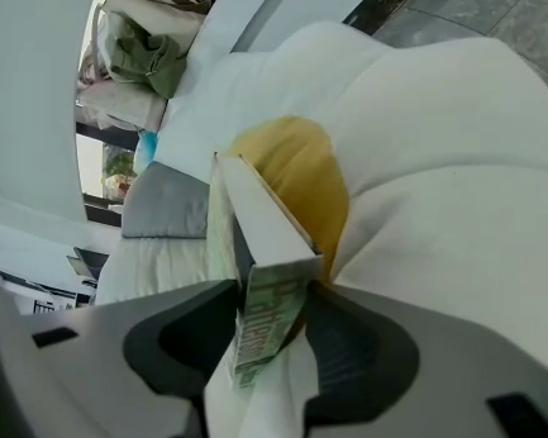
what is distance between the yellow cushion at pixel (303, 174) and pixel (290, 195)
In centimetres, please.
approx. 2.6 centimetres
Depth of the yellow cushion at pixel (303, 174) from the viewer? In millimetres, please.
approx. 192 millimetres
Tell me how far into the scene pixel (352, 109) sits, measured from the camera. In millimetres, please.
approx. 162 millimetres
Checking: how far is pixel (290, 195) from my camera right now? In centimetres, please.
approx. 19.9 centimetres
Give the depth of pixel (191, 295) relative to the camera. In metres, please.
approx. 0.073 metres
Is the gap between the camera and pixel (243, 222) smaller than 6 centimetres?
no
